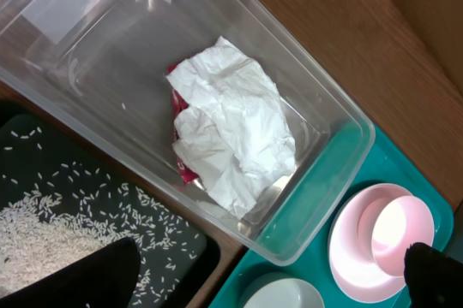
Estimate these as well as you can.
Prompt: teleop check: sideways distance from claw to the white napkin @ (x=235, y=145)? Use metres. Format: JSON Use signs: + is left.
Response: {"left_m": 0.042}

Prompt: teleop check: sideways distance from claw to the pale pink plate @ (x=367, y=285)? Use metres. Format: JSON Count left as positive.
Response: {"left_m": -0.149}

Prompt: What's the along-axis gap between the gripper tips and the pale pink plate @ (x=367, y=285)? Use metres. Format: JSON
Response: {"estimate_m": 0.235}

Prompt: Is the white napkin @ (x=235, y=145) still farther away than 0.4 m along the line the tool tip is pointing? Format: JSON
Response: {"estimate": false}

